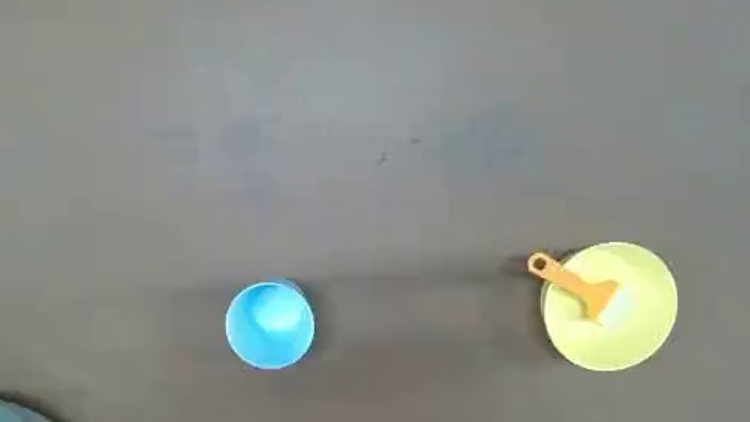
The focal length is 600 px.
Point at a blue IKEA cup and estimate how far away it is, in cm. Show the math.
Location: (267, 323)
Endpoints: (270, 281), (270, 370)
Span in the image = 370 − 281 = 89 px
Actual span ≈ 8.6 cm
Depth = focal length × actual span / span in the image = 600 × 8.6 / 89 = 58.0 cm
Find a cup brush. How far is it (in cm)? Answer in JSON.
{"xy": [569, 283], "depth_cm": 54.6}
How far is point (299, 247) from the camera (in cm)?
58.7
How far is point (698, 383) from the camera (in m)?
0.591
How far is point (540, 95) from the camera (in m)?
0.553
